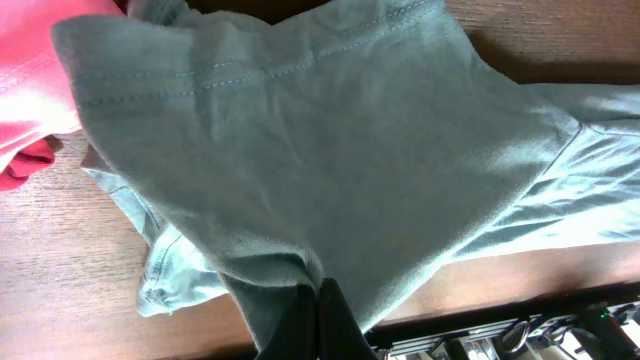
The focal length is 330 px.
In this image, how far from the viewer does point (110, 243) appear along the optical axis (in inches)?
8.33

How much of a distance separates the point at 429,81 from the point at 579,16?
0.090 meters

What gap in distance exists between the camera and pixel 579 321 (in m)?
0.503

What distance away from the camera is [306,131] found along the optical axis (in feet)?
0.561

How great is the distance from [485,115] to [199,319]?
0.961ft

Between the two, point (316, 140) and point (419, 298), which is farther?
point (419, 298)

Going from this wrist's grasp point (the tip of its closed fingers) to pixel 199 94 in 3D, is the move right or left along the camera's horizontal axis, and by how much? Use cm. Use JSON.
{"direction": "left", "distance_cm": 5.2}

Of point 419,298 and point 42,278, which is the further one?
point 419,298

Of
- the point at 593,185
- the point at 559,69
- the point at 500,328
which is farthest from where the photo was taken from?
the point at 500,328

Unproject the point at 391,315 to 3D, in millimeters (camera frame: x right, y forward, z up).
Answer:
(88, 403, -168)

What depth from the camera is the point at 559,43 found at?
0.611ft

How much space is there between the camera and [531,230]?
0.296 metres

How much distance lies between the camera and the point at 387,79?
17.1 centimetres

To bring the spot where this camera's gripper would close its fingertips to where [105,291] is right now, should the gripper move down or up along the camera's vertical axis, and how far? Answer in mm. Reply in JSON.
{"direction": "down", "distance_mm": 50}

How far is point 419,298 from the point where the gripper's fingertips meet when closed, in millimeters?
332

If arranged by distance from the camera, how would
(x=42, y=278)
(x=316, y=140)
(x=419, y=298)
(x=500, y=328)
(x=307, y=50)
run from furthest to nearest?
(x=500, y=328)
(x=419, y=298)
(x=42, y=278)
(x=316, y=140)
(x=307, y=50)

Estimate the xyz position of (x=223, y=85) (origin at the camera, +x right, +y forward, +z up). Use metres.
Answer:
(-0.044, 0.145, 0.043)

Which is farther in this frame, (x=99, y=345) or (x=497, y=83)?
(x=99, y=345)

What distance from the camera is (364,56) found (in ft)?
0.525

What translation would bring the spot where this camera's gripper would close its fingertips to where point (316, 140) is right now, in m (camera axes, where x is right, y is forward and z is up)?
(-0.002, 0.080, 0.055)

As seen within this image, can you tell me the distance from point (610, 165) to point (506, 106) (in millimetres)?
136

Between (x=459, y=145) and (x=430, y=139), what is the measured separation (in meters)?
0.021

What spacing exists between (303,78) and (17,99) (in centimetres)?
10.7

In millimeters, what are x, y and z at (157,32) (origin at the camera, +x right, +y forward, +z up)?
(-61, 120, 55)

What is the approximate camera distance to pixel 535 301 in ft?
1.623

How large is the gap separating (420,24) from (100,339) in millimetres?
353

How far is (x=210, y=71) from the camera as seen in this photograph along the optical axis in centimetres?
14.0
